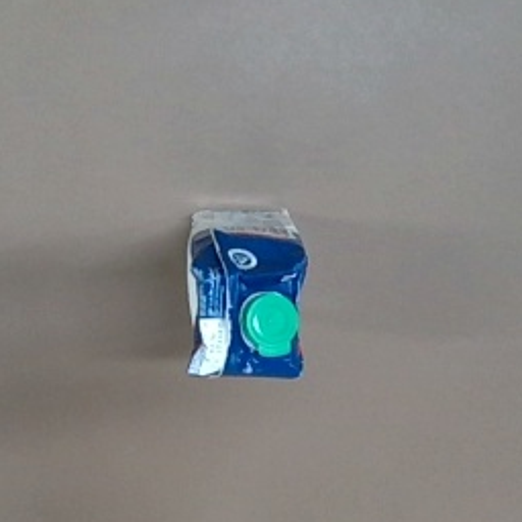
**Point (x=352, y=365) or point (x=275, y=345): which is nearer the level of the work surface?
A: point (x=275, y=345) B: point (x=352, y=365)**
B

